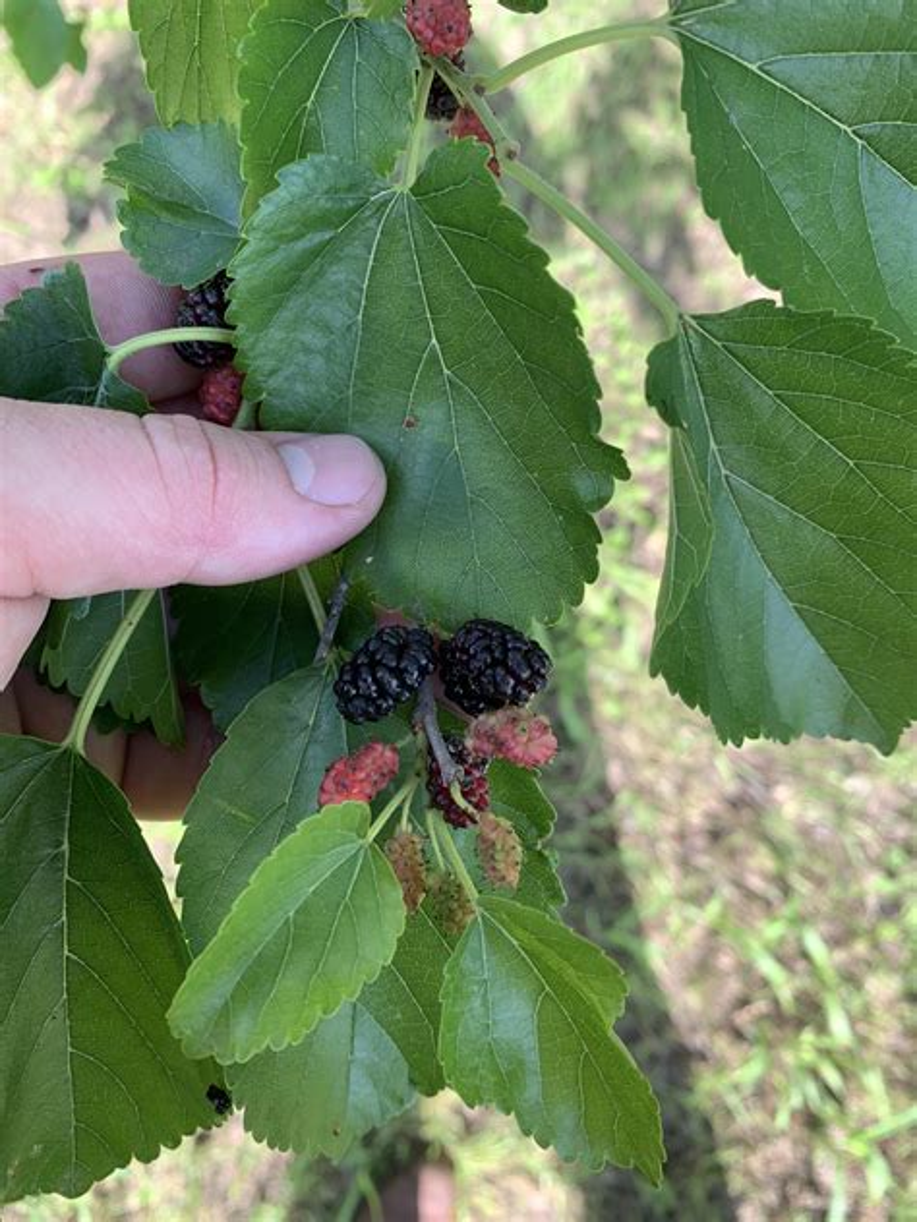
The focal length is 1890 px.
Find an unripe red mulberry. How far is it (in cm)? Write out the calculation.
Location: (513, 737)
Opposite edges: (469, 731), (556, 745)
Span in the image = √((556 - 469)² + (745 - 731)²) = 88 px
Actual span ≈ 1.3 cm
Distance = focal length · actual span / span in the image = 1890 · 1.3 / 88 = 27.9 cm
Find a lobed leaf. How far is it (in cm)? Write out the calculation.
Location: (432, 378)
Opposite edges: (316, 157), (556, 613)
Span in the image = √((556 - 316)² + (613 - 157)²) = 515 px
Actual span ≈ 8.1 cm
Distance = focal length · actual span / span in the image = 1890 · 8.1 / 515 = 29.7 cm
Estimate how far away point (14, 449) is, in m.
0.299
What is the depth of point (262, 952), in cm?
27.2
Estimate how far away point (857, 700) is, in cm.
31.9
